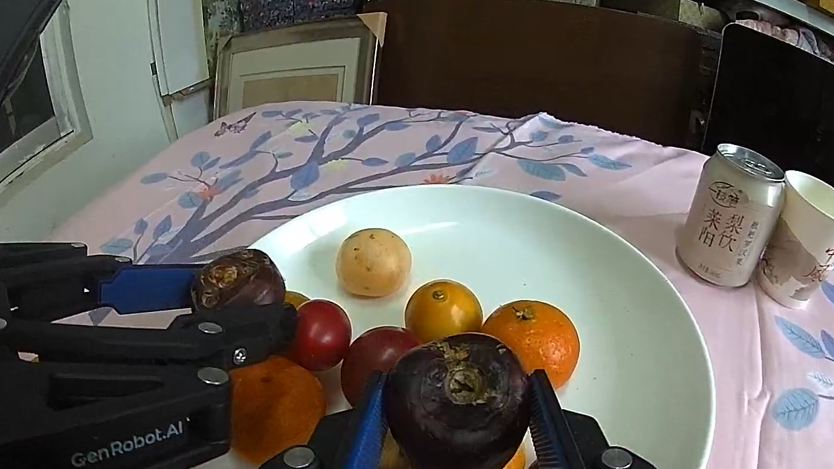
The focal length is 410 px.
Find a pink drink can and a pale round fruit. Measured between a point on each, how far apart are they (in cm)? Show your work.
Pink drink can: at (730, 217), depth ≈ 22.3 cm
Pale round fruit: at (372, 262), depth ≈ 21.6 cm
Gap in the image plane ≈ 22.5 cm
Depth gap = 22.3 - 21.6 = 0.7 cm
Distance = √(gap in the image plane² + depth gap²) = √(22.5² + 0.7²) = 22.5 cm
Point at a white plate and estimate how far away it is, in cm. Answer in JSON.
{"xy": [644, 289], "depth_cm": 21.1}
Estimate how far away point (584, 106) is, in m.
0.922
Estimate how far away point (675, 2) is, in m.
0.748
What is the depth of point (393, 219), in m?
0.267
